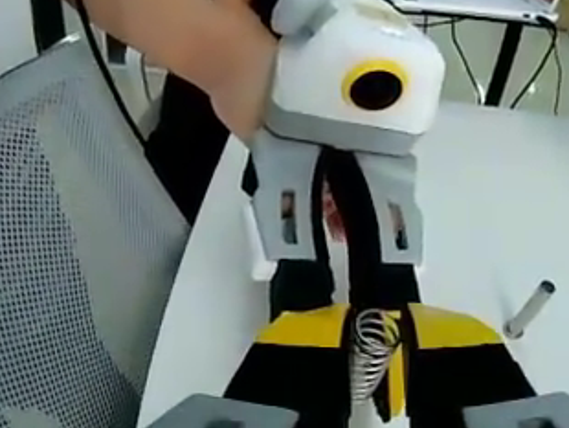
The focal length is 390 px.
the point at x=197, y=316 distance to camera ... 27.0 centimeters
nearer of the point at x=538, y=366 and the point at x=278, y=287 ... The point at x=278, y=287
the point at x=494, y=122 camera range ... 51.6 centimeters
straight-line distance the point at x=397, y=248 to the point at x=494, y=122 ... 45.9 centimeters
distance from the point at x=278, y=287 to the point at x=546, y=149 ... 49.4 centimeters
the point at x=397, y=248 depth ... 17.3 centimeters
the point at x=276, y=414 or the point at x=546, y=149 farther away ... The point at x=546, y=149
